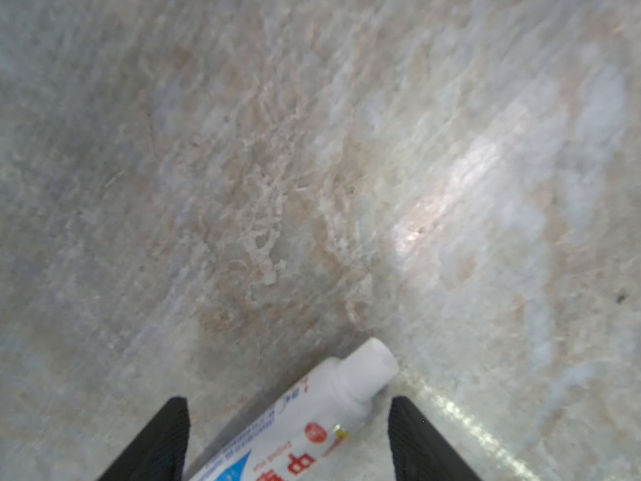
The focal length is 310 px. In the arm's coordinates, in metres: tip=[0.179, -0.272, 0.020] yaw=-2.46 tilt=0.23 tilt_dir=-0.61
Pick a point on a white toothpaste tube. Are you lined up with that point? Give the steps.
White toothpaste tube: at (301, 431)
Spot straight below the gripper: (291, 408)
Offset right in the image ≈ 0.004 m
Offset up in the image ≈ 0.000 m
Image right, in the arm's axes = (cos(yaw), sin(yaw)) = (cos(-2.46), sin(-2.46)) = (-0.777, -0.630)
Image up, in the arm's axes = (-sin(yaw), cos(yaw)) = (0.630, -0.777)
Move = offset right × image right + offset up × image up = 0.004 × (-0.777, -0.630) + 0.000 × (0.630, -0.777) = (-0.003, -0.003) m
New position = tip + move = (0.179, -0.272) + (-0.003, -0.003) = (0.176, -0.275) m
Length of the move = √((-0.003)² + (-0.003)²) = 0.004 m
Lined up (within 0.02 m)? 0.004 < 0.02, so yes
